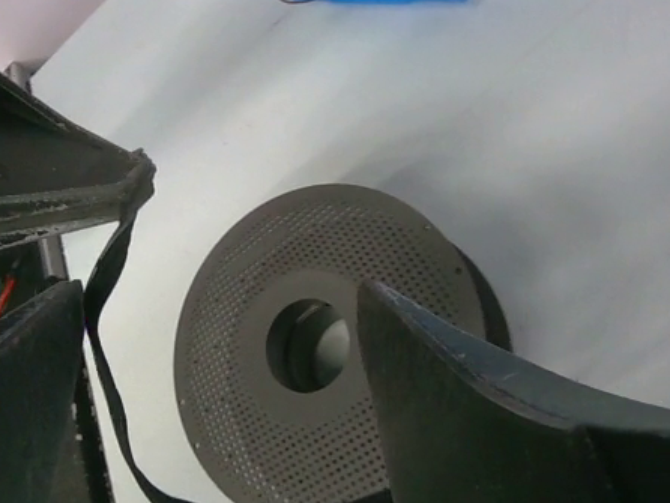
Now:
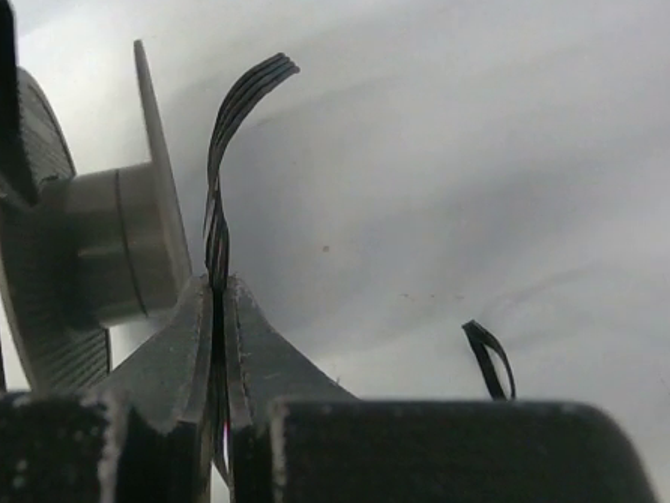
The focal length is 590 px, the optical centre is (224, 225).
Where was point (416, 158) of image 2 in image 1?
hidden
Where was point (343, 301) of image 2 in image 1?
hidden
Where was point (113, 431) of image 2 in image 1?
on the gripper
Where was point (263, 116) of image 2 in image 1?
hidden
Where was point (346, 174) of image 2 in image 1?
hidden
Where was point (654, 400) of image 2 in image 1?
out of view
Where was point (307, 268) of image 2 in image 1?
hidden
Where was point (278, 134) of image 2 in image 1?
hidden
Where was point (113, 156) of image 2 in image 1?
hidden
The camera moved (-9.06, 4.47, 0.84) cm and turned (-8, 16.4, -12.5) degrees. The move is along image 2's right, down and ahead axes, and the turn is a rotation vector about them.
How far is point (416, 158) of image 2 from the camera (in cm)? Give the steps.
Same point in image 1: hidden, so can't triangulate
Depth ~ 38.4 cm
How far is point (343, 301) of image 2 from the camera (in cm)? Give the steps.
Same point in image 1: hidden, so can't triangulate
Depth ~ 37.0 cm
